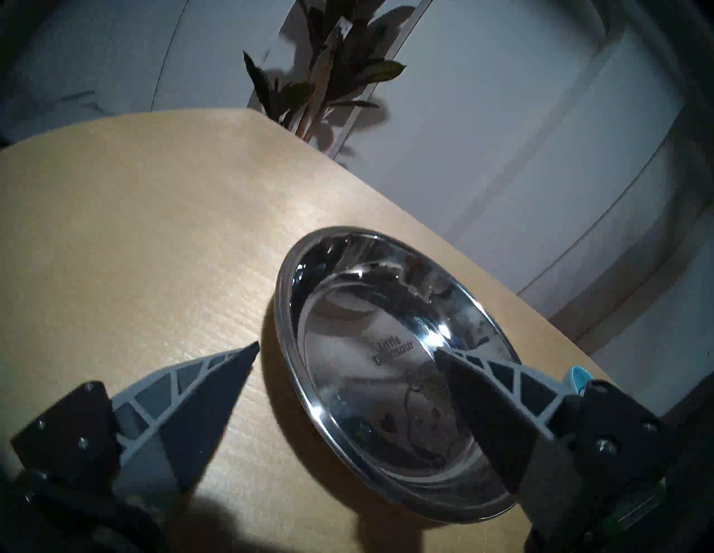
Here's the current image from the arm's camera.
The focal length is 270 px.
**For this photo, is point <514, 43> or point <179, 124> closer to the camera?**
Point <179, 124>

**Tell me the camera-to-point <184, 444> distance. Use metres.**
0.066 m

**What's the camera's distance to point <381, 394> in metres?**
0.162 m

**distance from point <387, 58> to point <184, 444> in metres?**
1.542 m

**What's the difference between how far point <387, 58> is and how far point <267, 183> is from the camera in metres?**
0.886 m

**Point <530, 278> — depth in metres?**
1.435 m

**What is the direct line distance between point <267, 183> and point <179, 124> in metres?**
0.123 m

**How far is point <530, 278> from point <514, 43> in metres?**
1.216 m

